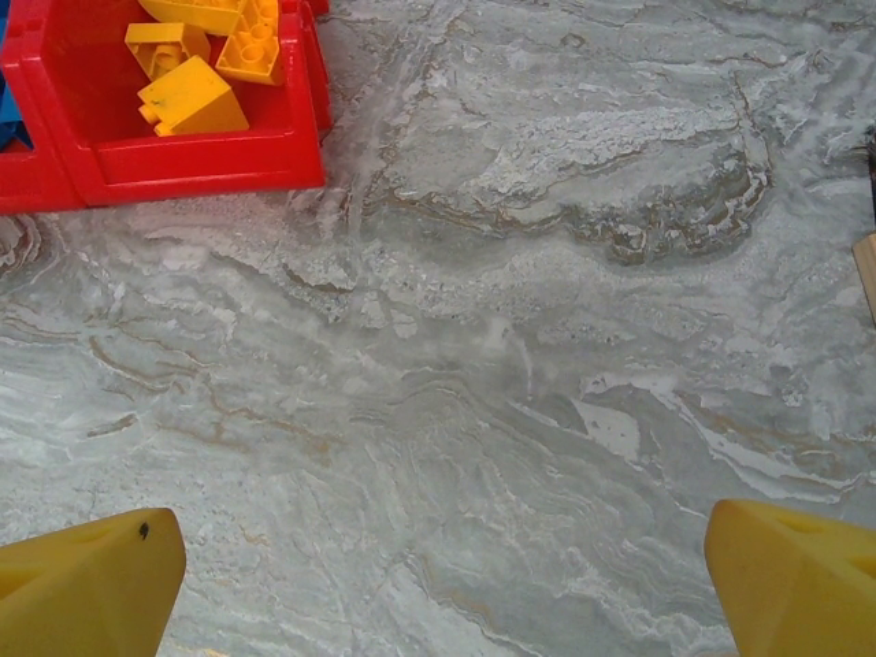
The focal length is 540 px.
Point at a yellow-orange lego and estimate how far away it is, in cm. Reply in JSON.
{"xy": [159, 47], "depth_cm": 29.2}
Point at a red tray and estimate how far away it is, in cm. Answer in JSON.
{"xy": [84, 74], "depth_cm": 25.5}
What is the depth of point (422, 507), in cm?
24.0
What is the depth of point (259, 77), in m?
0.29
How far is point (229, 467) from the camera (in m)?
0.25
